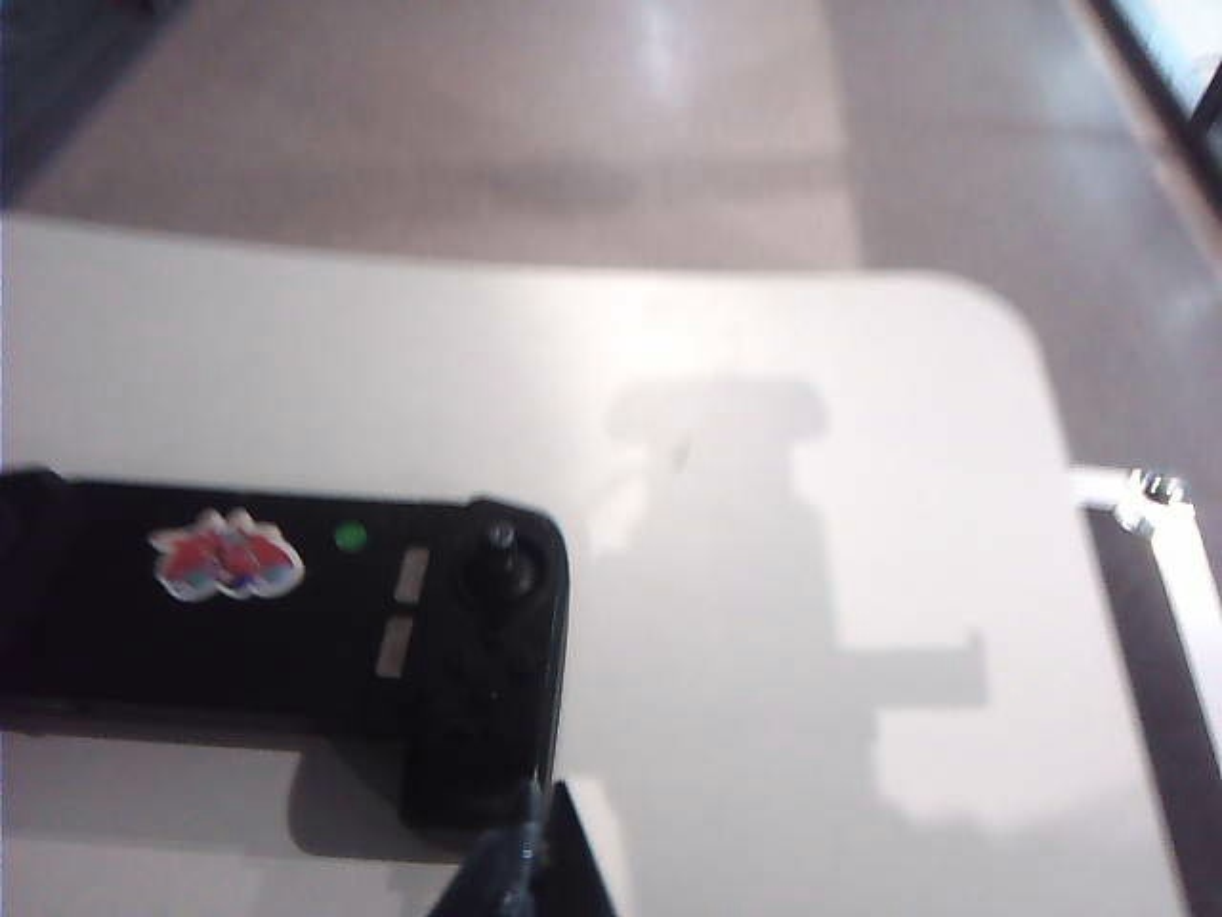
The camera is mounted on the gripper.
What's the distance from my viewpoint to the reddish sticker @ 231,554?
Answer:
From where the picture was taken, the reddish sticker @ 231,554 is about 0.290 meters away.
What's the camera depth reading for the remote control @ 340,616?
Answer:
The camera depth at the remote control @ 340,616 is 0.277 meters.
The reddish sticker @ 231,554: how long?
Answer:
The longest side of the reddish sticker @ 231,554 is approximately 0.044 meters.
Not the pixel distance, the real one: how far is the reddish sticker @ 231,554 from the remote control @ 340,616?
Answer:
The vector from the reddish sticker @ 231,554 to the remote control @ 340,616 has a length of 0.045 meters.
